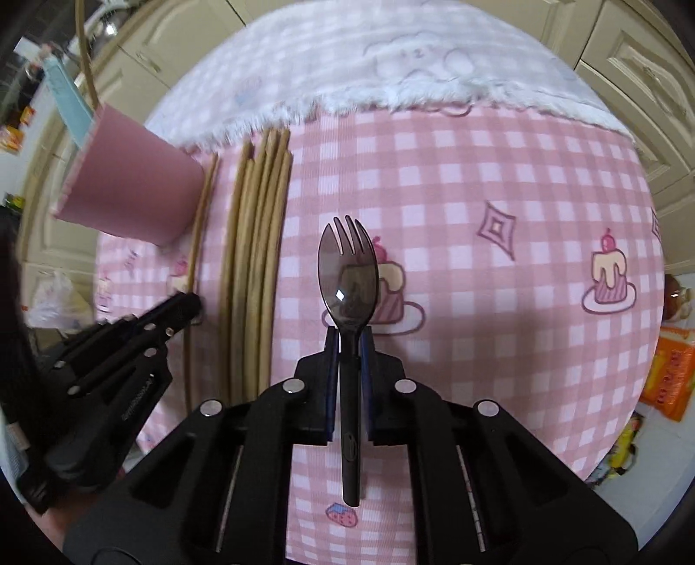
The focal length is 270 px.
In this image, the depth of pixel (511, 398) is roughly 11.5 cm.
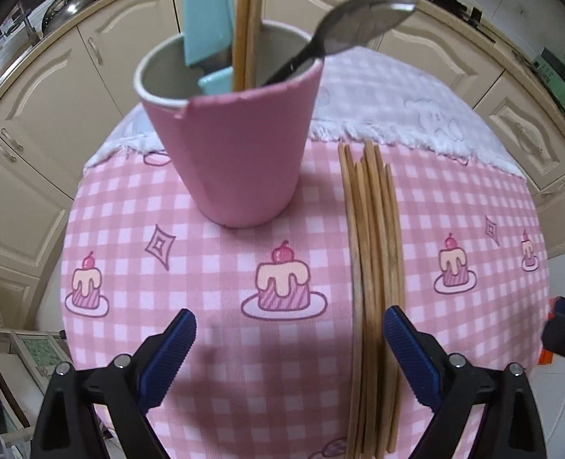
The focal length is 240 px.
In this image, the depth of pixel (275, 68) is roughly 10.1 cm.
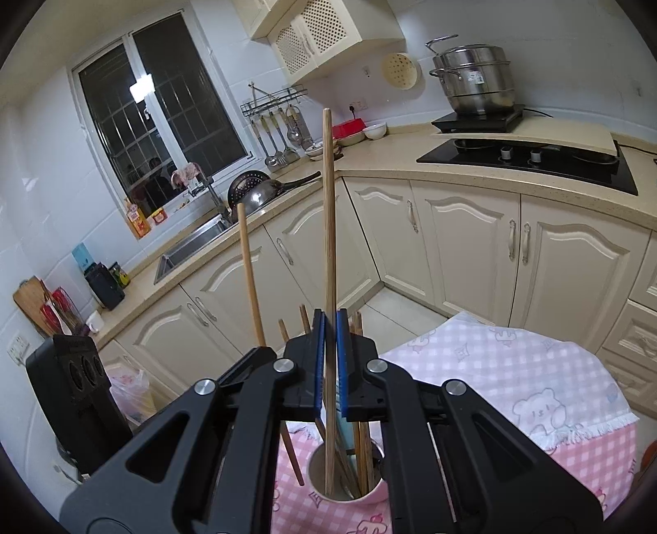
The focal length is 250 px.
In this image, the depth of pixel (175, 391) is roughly 94.8 cm.
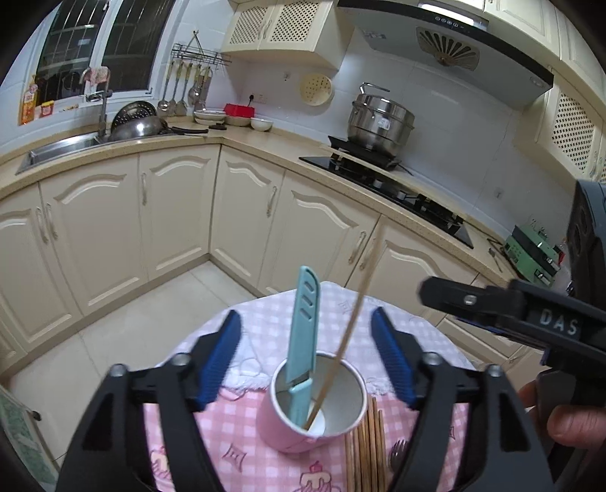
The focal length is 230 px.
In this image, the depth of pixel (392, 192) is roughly 80.9 cm.
